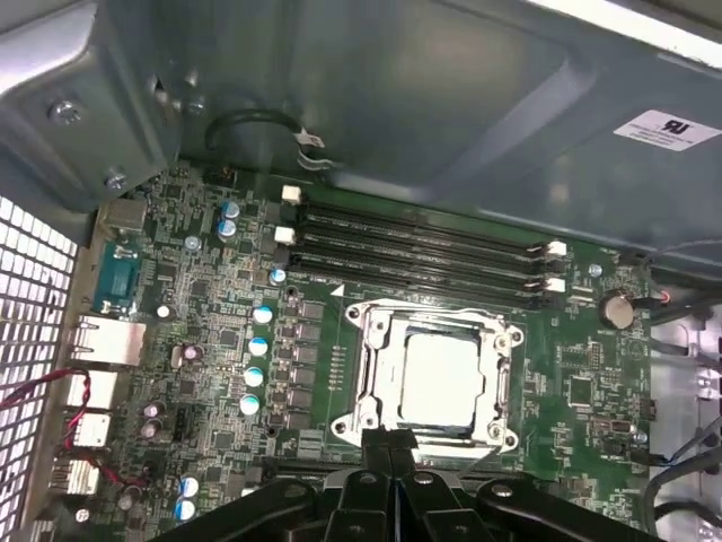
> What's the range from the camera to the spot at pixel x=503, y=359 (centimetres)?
around 24.2 cm
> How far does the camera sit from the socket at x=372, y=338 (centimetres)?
around 22.7 cm
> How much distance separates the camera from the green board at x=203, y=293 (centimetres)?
around 21.1 cm
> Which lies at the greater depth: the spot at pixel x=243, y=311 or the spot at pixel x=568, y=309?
the spot at pixel x=568, y=309
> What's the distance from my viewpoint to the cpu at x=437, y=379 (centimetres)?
around 22.7 cm
